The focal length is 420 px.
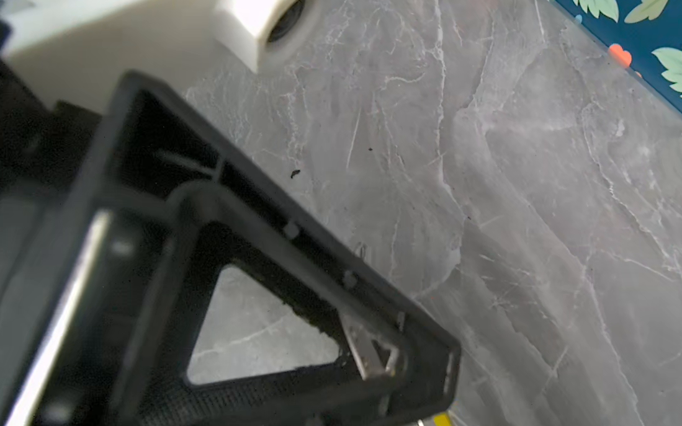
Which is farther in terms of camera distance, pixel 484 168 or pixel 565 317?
pixel 484 168

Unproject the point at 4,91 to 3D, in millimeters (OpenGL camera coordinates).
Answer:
(-47, 16, -74)

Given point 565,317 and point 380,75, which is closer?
point 565,317

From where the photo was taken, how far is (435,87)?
15.24 inches

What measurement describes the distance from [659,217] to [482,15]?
0.895ft

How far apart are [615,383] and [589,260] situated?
8.9 cm

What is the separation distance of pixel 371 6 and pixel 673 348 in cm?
40.3

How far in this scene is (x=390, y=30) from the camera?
42.5 cm

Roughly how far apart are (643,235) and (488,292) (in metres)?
0.154

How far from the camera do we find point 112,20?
0.101m

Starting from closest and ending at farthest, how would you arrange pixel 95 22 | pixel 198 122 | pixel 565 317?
1. pixel 198 122
2. pixel 95 22
3. pixel 565 317

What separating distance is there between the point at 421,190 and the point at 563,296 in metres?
0.132

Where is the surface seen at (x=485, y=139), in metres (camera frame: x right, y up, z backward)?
(0.131, 0.062, -0.358)

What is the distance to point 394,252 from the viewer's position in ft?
0.988

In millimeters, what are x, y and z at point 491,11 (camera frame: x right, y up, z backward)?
(171, 212, -451)

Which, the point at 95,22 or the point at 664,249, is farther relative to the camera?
the point at 664,249

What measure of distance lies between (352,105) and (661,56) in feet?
1.156

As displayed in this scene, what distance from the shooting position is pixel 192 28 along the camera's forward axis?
117mm

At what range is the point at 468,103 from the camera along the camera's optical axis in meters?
0.378

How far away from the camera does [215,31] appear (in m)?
0.123

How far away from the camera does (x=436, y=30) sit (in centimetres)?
43.0

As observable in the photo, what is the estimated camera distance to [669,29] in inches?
15.53

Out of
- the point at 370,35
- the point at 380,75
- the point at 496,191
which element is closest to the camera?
the point at 496,191
